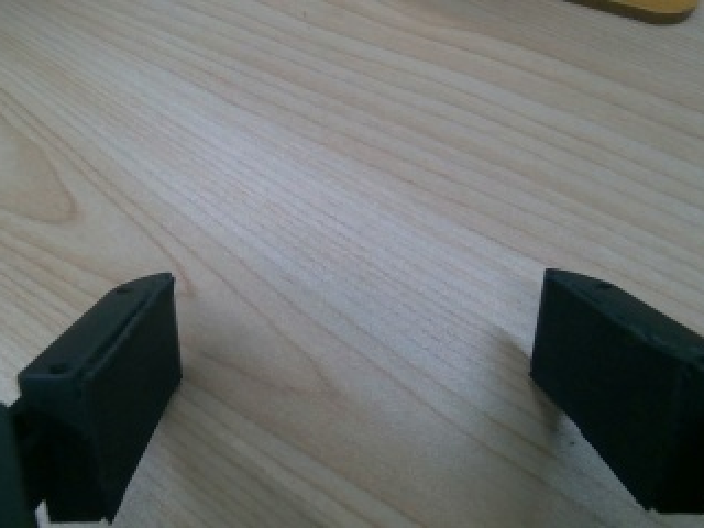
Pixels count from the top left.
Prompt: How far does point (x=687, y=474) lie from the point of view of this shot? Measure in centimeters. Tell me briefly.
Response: Approximately 6.6 cm.

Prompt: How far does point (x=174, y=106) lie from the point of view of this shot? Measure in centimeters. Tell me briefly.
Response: Approximately 13.8 cm.

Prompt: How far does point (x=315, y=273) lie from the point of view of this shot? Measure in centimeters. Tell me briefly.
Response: Approximately 11.4 cm.

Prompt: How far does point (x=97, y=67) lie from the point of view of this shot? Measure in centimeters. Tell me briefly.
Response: Approximately 14.5 cm.

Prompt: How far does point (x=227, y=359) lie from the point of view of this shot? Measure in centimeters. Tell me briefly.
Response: Approximately 10.2 cm.

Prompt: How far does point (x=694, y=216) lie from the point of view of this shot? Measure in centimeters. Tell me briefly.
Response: Approximately 13.0 cm.

